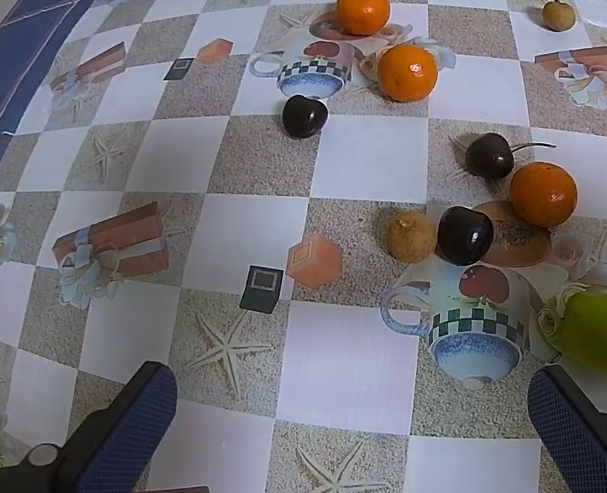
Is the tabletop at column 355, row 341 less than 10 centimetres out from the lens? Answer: No.
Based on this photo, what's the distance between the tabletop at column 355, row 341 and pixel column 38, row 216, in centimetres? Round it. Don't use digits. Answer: Twenty-six centimetres.
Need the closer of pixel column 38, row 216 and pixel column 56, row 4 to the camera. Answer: Pixel column 38, row 216.
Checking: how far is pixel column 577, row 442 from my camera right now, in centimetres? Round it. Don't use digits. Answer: Seven centimetres.
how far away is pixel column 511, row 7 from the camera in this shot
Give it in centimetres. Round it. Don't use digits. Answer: Twenty-eight centimetres.
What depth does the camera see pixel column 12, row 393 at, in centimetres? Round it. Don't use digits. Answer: Twenty-four centimetres.
